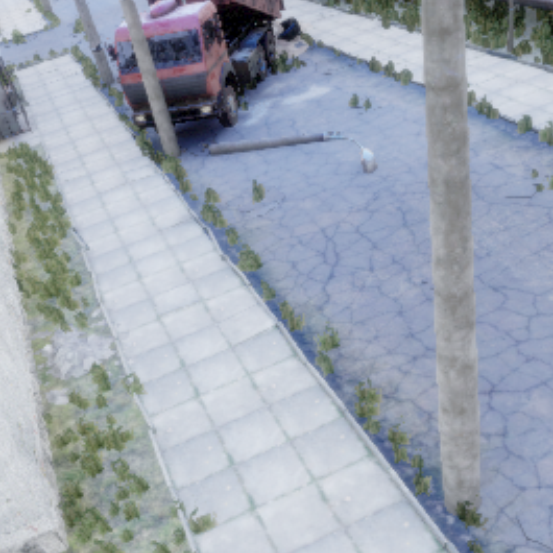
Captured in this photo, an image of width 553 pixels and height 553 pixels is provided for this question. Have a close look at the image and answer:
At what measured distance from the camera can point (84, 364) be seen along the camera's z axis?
13.5 metres

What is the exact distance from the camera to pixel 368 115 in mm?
21935

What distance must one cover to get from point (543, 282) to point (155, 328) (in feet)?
25.8

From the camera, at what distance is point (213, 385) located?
12.3 m

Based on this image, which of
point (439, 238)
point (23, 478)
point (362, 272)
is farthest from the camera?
point (362, 272)

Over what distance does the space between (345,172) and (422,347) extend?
799 cm

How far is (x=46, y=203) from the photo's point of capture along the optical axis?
21.5 m

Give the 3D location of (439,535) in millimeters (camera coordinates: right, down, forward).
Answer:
(2160, 3444, 8416)

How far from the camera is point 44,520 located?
9.24 meters

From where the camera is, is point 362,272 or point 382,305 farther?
point 362,272

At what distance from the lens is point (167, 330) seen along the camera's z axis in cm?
1410

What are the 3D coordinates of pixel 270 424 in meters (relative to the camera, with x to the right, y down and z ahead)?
(-0.11, 2.55, 11.06)

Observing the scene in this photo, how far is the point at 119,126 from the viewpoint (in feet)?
86.7

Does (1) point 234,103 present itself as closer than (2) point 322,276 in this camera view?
No

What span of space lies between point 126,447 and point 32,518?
7.67ft

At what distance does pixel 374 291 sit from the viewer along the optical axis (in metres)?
13.8

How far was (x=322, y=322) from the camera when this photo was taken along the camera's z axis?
13.2 metres

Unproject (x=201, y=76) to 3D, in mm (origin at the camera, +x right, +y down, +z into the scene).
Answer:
(-2261, -5822, 21315)

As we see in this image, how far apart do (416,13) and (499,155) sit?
14078 millimetres

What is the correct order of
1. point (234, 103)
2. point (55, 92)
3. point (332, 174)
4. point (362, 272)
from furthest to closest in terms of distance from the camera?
1. point (55, 92)
2. point (234, 103)
3. point (332, 174)
4. point (362, 272)

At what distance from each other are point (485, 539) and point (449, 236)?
14.3ft

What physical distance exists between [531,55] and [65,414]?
752 inches
